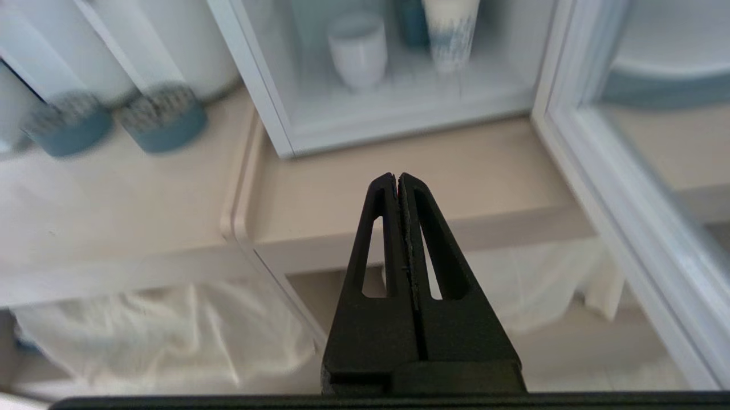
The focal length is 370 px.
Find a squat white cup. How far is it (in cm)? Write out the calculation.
Position in the image: (359, 49)
Opposite edges: (330, 53), (386, 47)
Apparent span = √((386 - 330)² + (53 - 47)²) = 56 px
True span ≈ 7.3 cm
Distance from the camera = focal length × true span / apparent span = 370 × 7.3 / 56 = 48.2 cm
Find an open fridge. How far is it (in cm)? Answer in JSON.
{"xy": [268, 85], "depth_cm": 42.9}
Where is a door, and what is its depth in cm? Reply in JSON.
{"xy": [621, 188], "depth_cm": 33.2}
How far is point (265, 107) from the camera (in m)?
0.448
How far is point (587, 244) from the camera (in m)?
0.671
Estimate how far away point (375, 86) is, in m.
0.511
